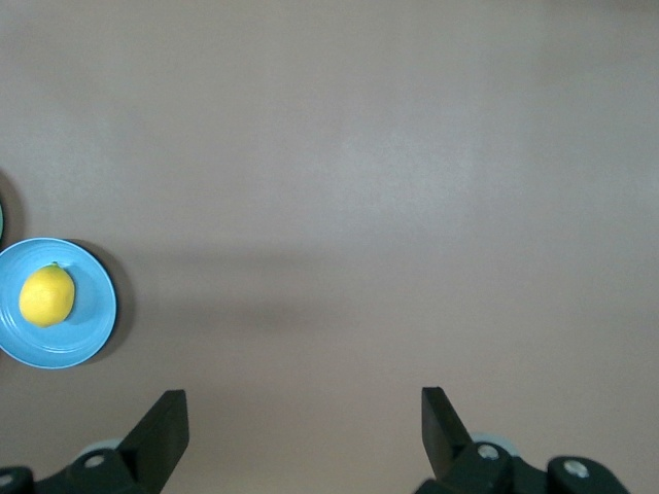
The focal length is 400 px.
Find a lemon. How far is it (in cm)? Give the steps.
Pixel: (46, 295)
Edge pixels: (38, 270), (55, 323)
Size in the image = √((55 − 38)² + (323 − 270)²) = 56 px
Real size ≈ 8.0 cm
Distance = focal length × real size / size in the image = 400 × 8.0 / 56 = 57.1 cm
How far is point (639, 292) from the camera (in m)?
0.614
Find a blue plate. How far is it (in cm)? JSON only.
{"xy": [94, 309], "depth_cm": 60.8}
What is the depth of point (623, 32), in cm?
57.8
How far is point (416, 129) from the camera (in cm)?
59.0
